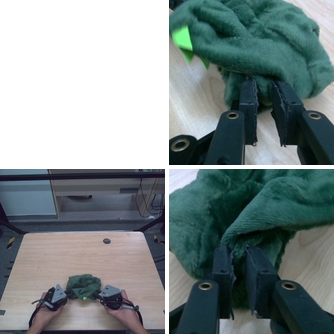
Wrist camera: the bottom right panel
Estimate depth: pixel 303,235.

Maybe 17.1 cm.

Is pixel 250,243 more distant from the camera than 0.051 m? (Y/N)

Y.

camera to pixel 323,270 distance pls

Its depth is about 14.9 cm.

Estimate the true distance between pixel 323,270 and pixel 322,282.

About 1.1 cm apart.

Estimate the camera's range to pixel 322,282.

About 14.2 cm.

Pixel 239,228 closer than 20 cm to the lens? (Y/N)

Y.

